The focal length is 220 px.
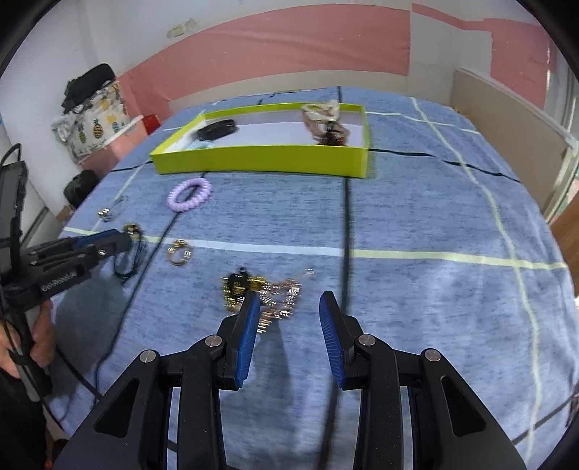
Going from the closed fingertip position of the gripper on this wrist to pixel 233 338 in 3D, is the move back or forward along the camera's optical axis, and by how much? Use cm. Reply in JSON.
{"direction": "back", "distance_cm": 5.0}

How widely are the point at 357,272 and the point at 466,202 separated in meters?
0.151

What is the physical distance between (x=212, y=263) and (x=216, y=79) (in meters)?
1.587

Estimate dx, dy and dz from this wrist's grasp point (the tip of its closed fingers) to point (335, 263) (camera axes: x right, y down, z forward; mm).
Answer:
(31, -23, 21)

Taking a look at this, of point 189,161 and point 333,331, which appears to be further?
point 189,161

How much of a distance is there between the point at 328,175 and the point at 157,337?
0.206 m

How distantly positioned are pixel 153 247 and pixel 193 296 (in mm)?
76

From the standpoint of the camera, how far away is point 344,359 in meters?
0.069

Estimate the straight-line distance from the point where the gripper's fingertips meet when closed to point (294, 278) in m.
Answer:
0.022

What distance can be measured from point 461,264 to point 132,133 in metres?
1.663

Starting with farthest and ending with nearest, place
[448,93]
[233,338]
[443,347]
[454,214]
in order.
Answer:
[448,93] > [454,214] > [443,347] > [233,338]

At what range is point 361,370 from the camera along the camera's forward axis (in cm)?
6.5

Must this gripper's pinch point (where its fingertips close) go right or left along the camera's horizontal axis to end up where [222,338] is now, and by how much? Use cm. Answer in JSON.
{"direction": "left", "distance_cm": 2.6}

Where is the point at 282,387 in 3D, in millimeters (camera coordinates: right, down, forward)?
(-3, 79, 103)

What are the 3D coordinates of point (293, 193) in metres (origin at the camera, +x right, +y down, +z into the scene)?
(0.005, -0.046, 0.202)

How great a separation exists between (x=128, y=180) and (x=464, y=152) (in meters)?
0.529

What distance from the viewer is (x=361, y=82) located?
1.033 metres

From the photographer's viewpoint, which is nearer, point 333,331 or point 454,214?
point 333,331

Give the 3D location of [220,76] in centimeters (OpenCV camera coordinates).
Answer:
(-46.1, -113.5, 115.2)

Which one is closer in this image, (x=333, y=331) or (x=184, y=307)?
(x=333, y=331)

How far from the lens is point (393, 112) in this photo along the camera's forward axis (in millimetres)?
328

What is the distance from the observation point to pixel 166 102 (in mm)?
1336

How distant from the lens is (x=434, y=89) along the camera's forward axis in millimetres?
883

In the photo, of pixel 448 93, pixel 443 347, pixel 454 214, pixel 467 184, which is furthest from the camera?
pixel 448 93

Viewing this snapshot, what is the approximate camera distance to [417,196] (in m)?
0.182

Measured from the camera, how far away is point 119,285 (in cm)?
15.7

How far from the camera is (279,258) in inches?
6.23
